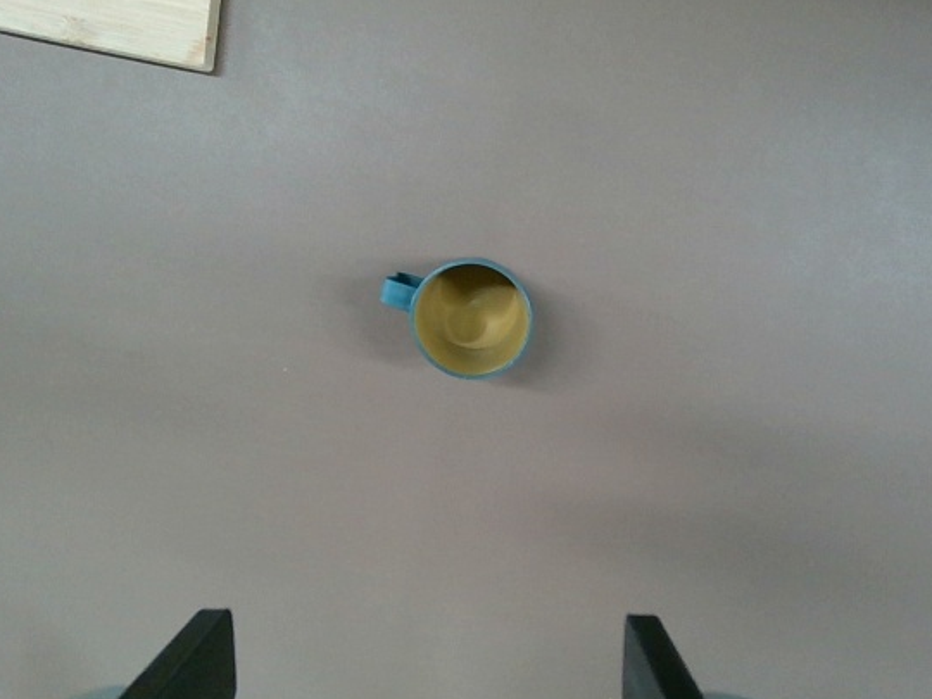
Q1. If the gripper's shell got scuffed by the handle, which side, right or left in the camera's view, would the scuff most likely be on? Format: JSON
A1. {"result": "left"}

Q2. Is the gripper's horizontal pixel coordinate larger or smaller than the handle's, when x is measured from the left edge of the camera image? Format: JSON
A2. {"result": "larger"}

